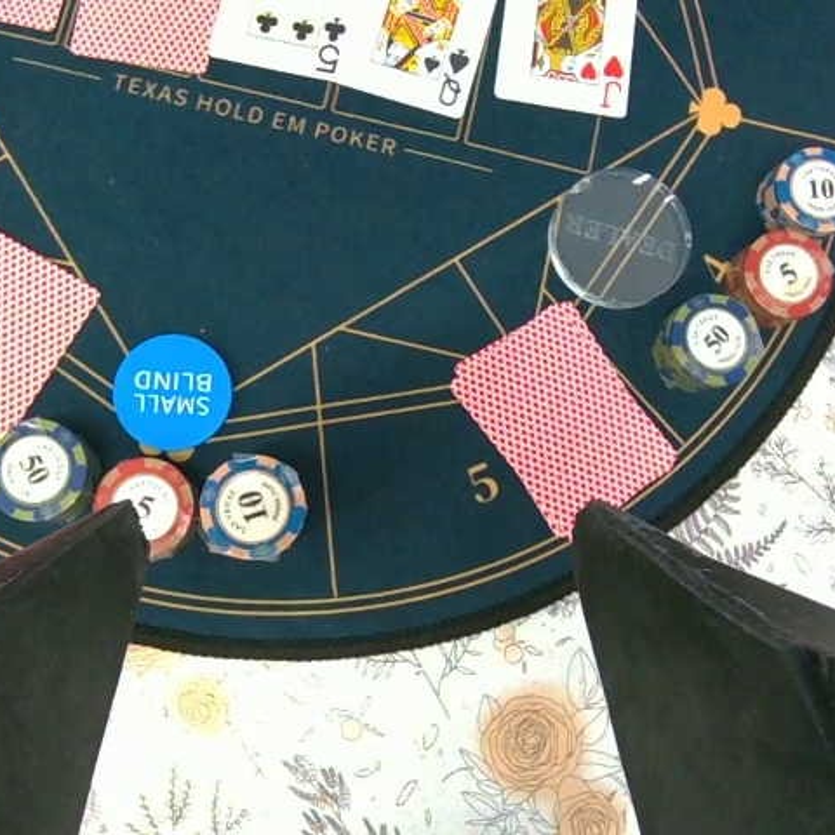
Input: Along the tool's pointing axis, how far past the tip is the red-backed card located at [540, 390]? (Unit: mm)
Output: About 144mm.
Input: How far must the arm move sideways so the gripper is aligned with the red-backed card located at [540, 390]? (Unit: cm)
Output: Maybe 8.0cm right.
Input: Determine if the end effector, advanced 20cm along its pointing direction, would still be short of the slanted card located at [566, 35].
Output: yes
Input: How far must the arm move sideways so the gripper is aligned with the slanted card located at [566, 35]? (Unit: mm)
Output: Something like 98mm right.
